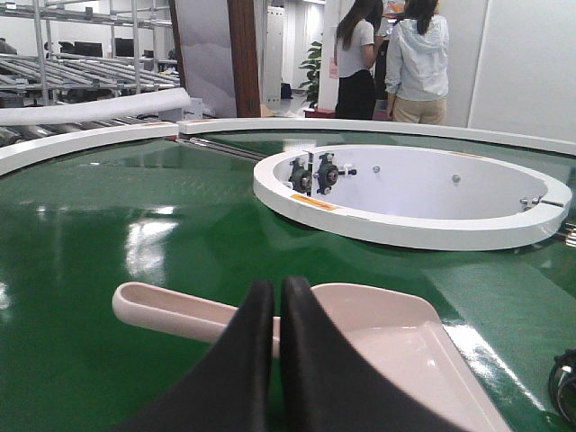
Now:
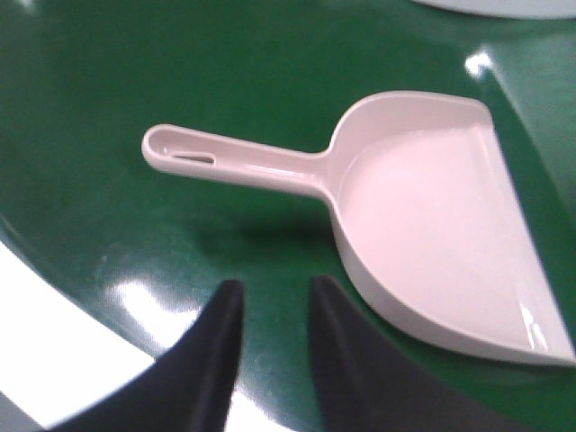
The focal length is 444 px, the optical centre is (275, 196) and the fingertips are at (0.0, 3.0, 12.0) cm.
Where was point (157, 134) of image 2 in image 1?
[128, 288]
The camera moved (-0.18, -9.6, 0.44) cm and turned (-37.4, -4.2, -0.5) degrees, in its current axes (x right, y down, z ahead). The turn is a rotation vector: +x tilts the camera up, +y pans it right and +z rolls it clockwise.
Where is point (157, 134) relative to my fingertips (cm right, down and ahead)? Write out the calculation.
Match in image 1: (128, 288)
Lens distortion: small
Without the rotation = (128, 288) rotated by (37.4, 4.2, 0.5) degrees = (154, -18)
Parallax in y = -18 − 134 = -152 px
Pixels from centre = -18 − 196 = -214 px
Depth = (focal length × move down − pixels from centre × move ahead) ÷ parallax = (444 × (-9.6) − (-214) × 0.44) ÷ (-152) = (-4262.4 − (-94.16)) ÷ (-152) = -4168.24 ÷ (-152) = 27.4 cm
Right of the camera = (x − centre x) × depth ÷ focal length = (157 − 275) × 27.4 ÷ 444 = -7.3 cm
Down from the camera = (y − centre y) × depth ÷ focal length = (134 − 196) × 27.4 ÷ 444 = -3.8 cm
From the fingertips = (right, down, depth) − fingertips = (-7.3, -3.8, 27.4) − (0.0, 3.0, 12.0) = (-7.3, -6.8, 15.4) cm
If I closed now, would that point be between the fingertips? no
